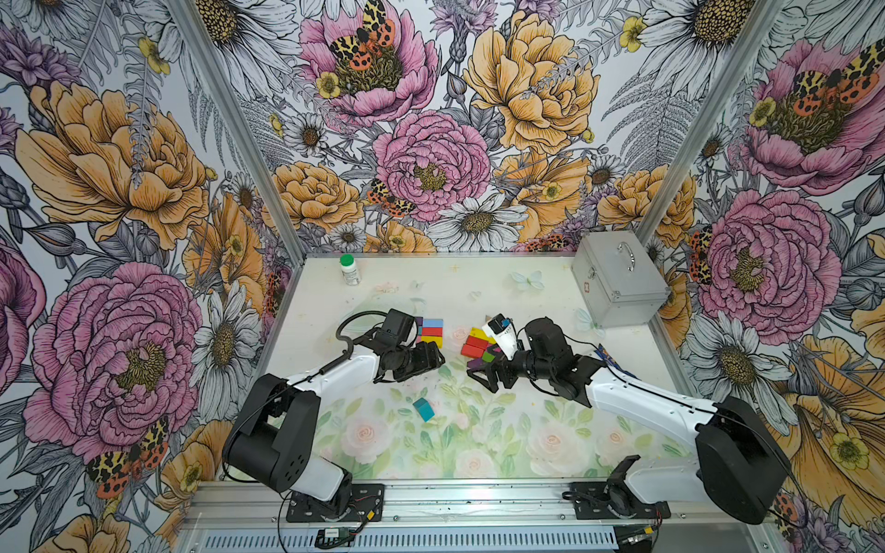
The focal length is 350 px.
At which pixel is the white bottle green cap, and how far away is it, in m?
(351, 275), 1.108 m
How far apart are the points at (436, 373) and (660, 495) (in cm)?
54.8
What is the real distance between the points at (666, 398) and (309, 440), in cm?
50.4
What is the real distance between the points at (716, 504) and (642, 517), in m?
0.341
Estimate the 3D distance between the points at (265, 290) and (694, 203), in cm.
126.7
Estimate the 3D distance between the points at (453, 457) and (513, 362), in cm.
28.5
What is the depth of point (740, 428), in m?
0.470
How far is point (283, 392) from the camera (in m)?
0.468
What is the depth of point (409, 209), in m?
1.131
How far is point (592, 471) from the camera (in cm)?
80.2
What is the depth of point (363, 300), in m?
1.112
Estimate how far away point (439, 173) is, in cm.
103.6
